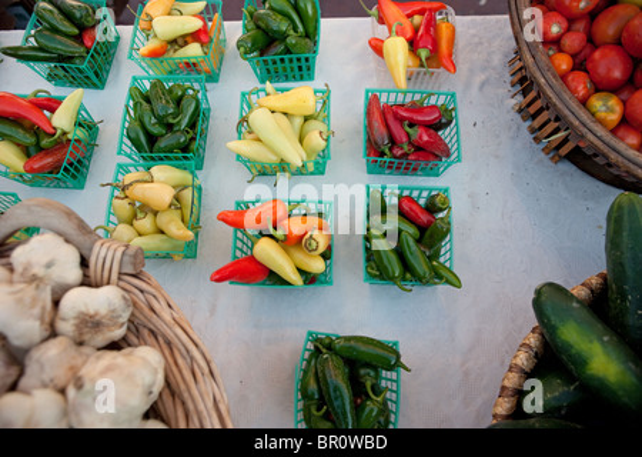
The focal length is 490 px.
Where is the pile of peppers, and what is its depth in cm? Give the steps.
Position in the image: (278, 244)
Opposite edges: (211, 273), (331, 237)
Apparent size = sqrt((331 - 211)^2 + (273 - 237)^2) = 125 px
True size ≈ 14.8 cm
Depth = focal length * true size / apparent size = 490 * 14.8 / 125 = 58.0 cm
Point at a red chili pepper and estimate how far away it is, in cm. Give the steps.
Position in the image: (256, 216)
Opposite edges: (220, 220), (287, 210)
Apparent size = sqrt((287 - 220)^2 + (220 - 210)^2) = 68 px
True size ≈ 8.1 cm
Depth = focal length * true size / apparent size = 490 * 8.1 / 68 = 58.4 cm
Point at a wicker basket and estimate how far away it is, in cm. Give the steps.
Position in the image: (537, 352)
Opposite edges: (492, 422), (601, 272)
Apparent size = sqrt((601 - 492)^2 + (422 - 272)^2) = 185 px
True size ≈ 17.5 cm
Depth = focal length * true size / apparent size = 490 * 17.5 / 185 = 46.4 cm
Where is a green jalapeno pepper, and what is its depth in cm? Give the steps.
Position in the image: (368, 352)
Opposite edges: (333, 340), (410, 370)
Apparent size = sqrt((410 - 333)^2 + (370 - 340)^2) = 83 px
True size ≈ 9.1 cm
Depth = focal length * true size / apparent size = 490 * 9.1 / 83 = 53.7 cm
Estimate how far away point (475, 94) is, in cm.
74.3
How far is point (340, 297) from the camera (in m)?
0.635
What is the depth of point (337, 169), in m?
0.703
